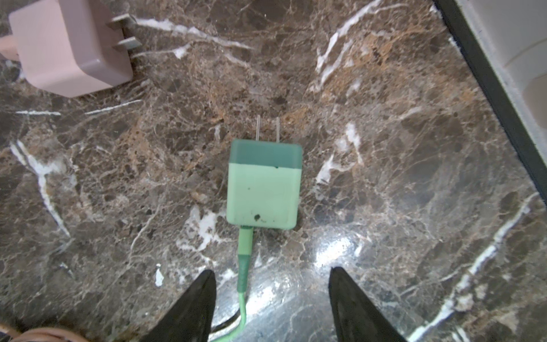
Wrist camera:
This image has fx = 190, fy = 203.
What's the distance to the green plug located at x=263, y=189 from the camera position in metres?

0.106

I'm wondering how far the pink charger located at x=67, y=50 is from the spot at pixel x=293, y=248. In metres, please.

0.171

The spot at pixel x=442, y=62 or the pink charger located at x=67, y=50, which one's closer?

pink charger located at x=67, y=50

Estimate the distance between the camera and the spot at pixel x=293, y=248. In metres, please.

0.133

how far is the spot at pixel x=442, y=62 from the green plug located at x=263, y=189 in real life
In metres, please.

0.144

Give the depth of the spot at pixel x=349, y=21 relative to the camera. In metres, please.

0.128

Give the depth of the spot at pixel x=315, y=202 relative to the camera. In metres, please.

0.132

